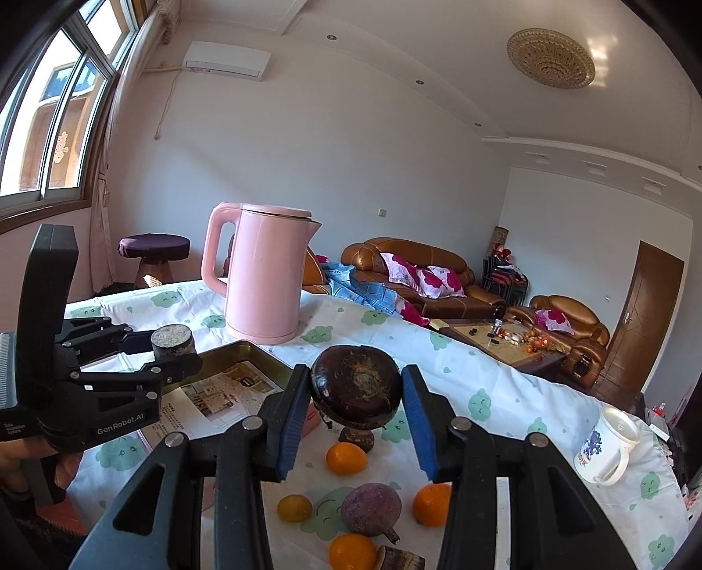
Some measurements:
What is the distance between the camera and the dark rounded tuber?
(A) 11 cm (B) 3 cm (C) 5 cm (D) 20 cm
Answer:
(A)
What is the distance between the camera and the purple fruit?
(A) 27 cm (B) 16 cm
Answer:
(B)
the dark rounded tuber, width
Give it in cm. No need to be exact.
Answer:
4 cm
